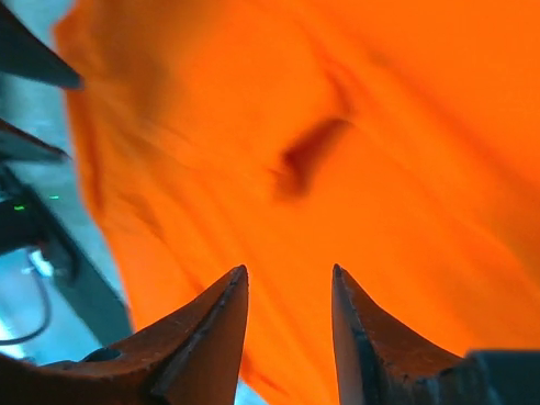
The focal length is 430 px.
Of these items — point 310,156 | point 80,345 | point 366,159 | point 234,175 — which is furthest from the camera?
point 80,345

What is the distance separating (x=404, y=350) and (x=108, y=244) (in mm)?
404

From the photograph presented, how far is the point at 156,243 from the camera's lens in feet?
1.226

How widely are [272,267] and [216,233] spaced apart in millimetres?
52

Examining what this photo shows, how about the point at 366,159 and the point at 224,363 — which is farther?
the point at 366,159

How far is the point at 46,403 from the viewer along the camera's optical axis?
0.141 ft

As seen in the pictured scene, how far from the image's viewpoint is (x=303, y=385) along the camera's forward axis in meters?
0.300

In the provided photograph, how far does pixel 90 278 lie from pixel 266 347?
284mm

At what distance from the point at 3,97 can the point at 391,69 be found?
47.3 centimetres

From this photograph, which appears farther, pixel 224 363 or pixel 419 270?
pixel 419 270

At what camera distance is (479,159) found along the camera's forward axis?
16.5cm

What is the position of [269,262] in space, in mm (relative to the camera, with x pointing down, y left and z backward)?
(40, 0, -281)

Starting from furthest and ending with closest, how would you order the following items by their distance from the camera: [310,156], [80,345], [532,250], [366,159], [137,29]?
[80,345], [137,29], [310,156], [366,159], [532,250]

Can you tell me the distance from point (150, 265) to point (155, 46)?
0.631 feet

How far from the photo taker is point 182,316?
0.100 metres

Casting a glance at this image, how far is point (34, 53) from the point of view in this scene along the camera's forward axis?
0.290m

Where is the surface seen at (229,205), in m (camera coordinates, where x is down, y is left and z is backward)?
(0.002, 0.026, -0.287)

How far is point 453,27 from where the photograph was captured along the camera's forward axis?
159mm

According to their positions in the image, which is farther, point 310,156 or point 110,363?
point 310,156

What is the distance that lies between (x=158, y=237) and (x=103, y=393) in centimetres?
32.9

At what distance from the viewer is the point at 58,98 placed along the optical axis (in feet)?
1.358

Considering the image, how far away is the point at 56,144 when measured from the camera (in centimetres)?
45.1

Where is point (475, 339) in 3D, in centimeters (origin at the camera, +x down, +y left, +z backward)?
(6.6, -9.9, -19.7)
